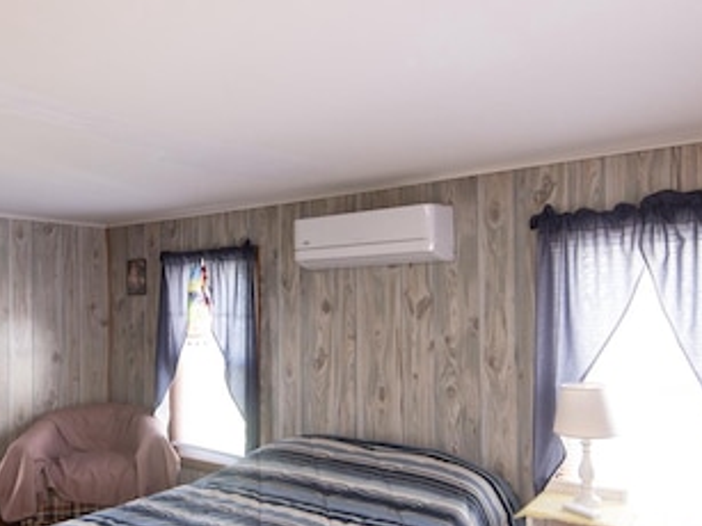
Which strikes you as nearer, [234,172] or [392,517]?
[392,517]

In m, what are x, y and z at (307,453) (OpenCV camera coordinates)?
(-0.26, 1.07, 3.42)

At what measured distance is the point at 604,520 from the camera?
2.69m

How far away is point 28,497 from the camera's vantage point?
3.63 metres

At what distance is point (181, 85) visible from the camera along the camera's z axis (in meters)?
1.98

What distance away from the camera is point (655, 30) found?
1821 millimetres

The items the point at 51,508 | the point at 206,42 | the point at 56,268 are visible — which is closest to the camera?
the point at 206,42

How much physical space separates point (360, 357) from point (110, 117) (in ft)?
6.79

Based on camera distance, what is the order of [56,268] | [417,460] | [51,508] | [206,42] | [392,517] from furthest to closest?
1. [56,268]
2. [51,508]
3. [417,460]
4. [392,517]
5. [206,42]

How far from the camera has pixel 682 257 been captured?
2934 millimetres

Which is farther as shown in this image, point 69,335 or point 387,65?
point 69,335

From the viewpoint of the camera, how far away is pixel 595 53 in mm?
1951

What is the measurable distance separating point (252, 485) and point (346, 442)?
2.13 ft

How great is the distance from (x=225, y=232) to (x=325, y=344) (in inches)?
44.4

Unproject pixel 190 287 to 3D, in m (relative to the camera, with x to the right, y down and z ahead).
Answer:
(-1.19, 0.18, 4.42)

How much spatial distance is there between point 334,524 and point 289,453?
87 centimetres

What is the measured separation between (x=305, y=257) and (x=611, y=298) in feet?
5.19

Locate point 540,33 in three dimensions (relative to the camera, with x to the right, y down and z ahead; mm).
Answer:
(474, -594, 1778)

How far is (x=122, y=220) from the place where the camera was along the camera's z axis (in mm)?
4752

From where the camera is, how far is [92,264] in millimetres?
4859

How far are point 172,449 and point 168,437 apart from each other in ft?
0.83

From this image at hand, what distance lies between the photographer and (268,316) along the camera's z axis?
4090mm

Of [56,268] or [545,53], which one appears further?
[56,268]
